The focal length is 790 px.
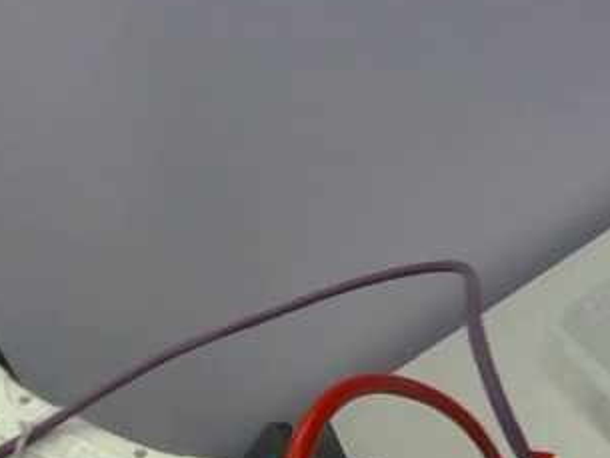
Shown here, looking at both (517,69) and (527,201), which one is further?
(527,201)

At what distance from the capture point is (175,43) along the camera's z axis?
2.591ft

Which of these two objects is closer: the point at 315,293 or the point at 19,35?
the point at 19,35

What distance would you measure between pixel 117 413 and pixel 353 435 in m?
0.28

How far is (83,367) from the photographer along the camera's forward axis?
880mm

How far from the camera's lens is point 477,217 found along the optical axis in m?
0.94

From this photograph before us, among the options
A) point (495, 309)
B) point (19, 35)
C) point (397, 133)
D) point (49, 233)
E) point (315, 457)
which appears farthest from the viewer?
point (495, 309)

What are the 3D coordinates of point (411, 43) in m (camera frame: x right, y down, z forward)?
(0.111, -0.192, 0.851)

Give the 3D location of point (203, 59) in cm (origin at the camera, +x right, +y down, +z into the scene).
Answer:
(-9.9, -16.4, 80.3)

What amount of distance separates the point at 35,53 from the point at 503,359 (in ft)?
1.88

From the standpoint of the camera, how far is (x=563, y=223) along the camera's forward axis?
98.0 centimetres

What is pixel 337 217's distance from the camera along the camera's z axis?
898mm

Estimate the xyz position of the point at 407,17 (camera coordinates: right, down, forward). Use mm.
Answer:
(105, -215, 841)

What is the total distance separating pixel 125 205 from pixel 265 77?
19.4 centimetres

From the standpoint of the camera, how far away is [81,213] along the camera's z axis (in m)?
0.82

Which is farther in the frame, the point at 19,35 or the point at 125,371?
the point at 125,371

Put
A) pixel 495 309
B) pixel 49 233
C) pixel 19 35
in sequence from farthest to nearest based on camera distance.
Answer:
pixel 495 309, pixel 49 233, pixel 19 35

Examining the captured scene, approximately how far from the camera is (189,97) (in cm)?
81.1

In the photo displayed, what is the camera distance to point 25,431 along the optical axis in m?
0.45

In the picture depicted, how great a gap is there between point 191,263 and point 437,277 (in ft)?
0.98

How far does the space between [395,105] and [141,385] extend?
428 mm

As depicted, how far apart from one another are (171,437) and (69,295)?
227 mm

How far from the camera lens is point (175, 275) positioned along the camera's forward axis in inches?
34.31
